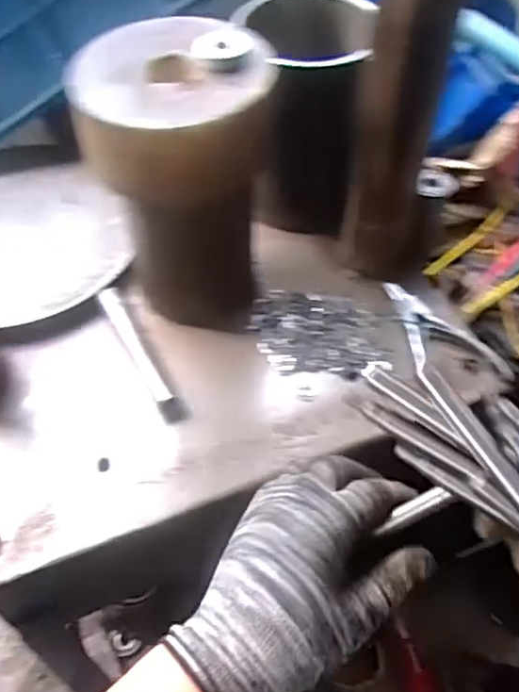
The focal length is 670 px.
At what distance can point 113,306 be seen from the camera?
61.0 cm

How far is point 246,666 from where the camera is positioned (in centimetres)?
34.2

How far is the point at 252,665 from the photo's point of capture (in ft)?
1.125

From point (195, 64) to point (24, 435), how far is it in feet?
1.116

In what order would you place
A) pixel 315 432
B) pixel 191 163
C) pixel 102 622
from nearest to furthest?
1. pixel 191 163
2. pixel 315 432
3. pixel 102 622

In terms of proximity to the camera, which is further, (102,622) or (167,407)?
(102,622)

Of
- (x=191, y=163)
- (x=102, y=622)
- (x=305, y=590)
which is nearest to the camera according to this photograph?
(x=305, y=590)

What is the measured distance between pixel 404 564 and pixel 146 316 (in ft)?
1.141

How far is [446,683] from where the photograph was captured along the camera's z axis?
2.642 feet

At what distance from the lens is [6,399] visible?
0.581 m

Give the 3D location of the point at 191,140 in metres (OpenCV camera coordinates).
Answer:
(-0.047, -0.141, 0.455)

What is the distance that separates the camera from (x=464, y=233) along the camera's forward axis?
833 mm

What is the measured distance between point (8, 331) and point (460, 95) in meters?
0.591

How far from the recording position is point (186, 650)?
350 millimetres

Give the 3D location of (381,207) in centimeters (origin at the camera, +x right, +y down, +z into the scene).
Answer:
(10.9, -12.3, 60.5)

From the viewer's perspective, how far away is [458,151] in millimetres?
850

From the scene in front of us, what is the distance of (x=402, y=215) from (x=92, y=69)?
0.980 ft

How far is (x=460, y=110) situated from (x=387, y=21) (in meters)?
0.378

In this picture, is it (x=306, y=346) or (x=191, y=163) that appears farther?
(x=306, y=346)

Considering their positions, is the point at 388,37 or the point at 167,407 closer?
the point at 388,37

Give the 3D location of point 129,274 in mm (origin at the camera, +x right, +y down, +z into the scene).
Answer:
(-124, -68, 633)

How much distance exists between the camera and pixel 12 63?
678 mm

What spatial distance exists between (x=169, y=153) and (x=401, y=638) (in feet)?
2.182
